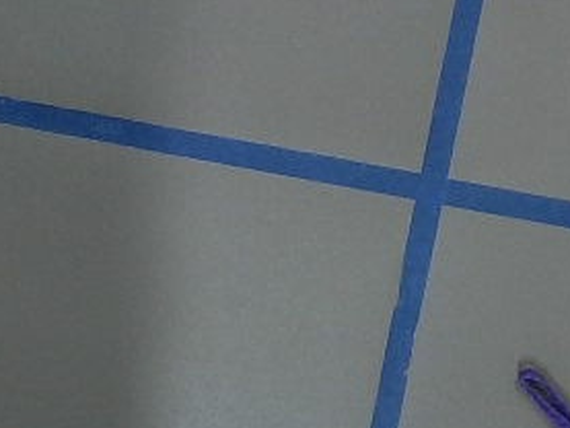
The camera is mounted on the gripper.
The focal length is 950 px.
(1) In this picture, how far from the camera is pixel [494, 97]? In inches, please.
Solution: 14.0 in
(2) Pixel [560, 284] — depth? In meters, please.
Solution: 0.366 m
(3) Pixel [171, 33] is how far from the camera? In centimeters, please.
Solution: 34.4 cm
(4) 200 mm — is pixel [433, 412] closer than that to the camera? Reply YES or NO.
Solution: NO
